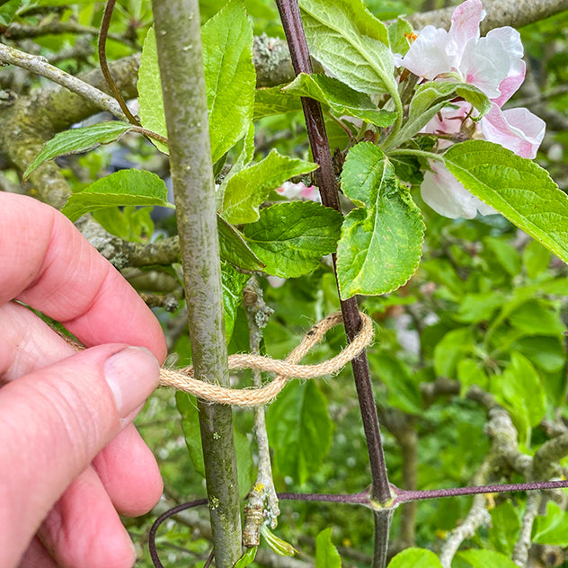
Prompt: What width must the gripper clear to close on the tree branch at column 471, row 518?
Response: 10 mm

Prompt: Next: overall length of the thin twig at column 264, row 476.
Response: 88 mm end to end.

Prompt: What would the pink flower petal at column 450, row 195 measure tip to tip?
Response: Estimated 26 mm.

Prompt: In this picture, how far from the camera is the green leaf at column 377, row 226?
Response: It's 243 mm away.

Prompt: Compute the real length of the green leaf at column 377, row 226.
Response: Approximately 43 mm.

Prompt: Planning a pinch grasp on the green leaf at column 377, row 226: how wide is it?
Response: It's about 23 mm across.

